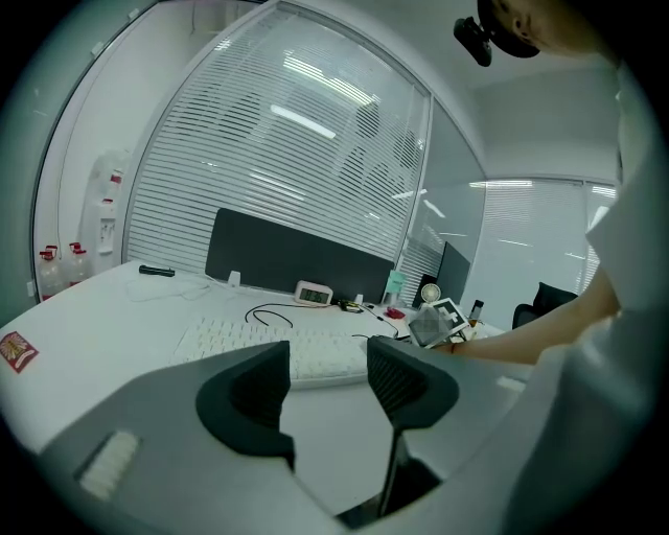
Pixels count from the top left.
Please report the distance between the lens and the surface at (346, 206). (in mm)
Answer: Approx. 674 mm.
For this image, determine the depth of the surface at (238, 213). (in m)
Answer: Approx. 0.449 m.
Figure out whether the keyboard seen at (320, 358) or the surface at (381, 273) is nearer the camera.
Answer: The keyboard seen at (320, 358).
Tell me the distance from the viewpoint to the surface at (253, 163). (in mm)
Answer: Approx. 476 mm.
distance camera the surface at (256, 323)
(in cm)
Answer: Approx. 35.6 cm.
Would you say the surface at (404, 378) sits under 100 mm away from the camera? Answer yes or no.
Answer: Yes.
